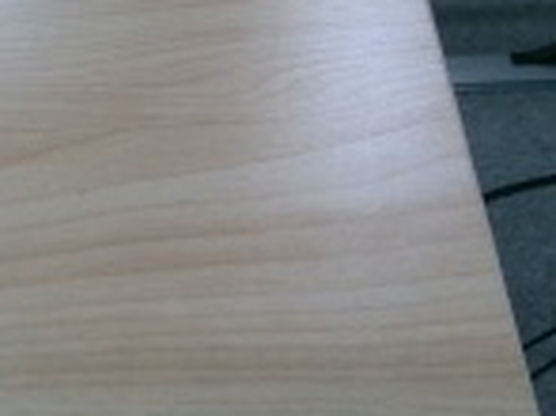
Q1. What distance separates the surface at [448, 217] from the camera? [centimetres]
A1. about 18.9 cm

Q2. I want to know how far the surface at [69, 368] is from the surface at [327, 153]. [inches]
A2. about 3.3 in

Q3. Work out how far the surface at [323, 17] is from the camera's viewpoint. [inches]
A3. about 10.3 in

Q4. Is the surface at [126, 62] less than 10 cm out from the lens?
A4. no

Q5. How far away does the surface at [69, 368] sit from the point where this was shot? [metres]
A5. about 0.161 m

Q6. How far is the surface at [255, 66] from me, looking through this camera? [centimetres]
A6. about 24.2 cm

